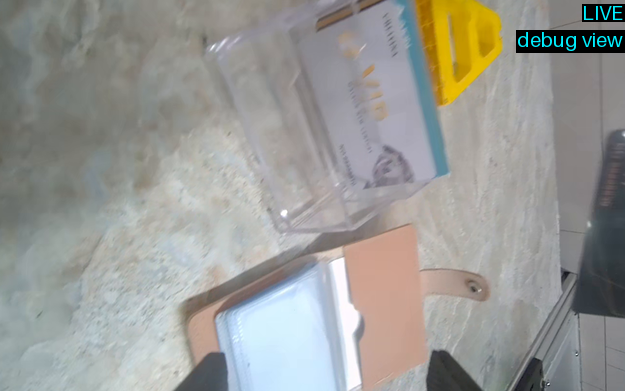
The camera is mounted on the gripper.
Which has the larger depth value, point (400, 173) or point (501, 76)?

point (501, 76)

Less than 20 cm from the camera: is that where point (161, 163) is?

yes

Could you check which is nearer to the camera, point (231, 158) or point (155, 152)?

point (155, 152)

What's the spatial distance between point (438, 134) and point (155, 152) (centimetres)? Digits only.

14.3

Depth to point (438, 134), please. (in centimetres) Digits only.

17.1

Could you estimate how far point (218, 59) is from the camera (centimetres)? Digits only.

16.9

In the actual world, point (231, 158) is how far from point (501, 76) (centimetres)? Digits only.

36.1

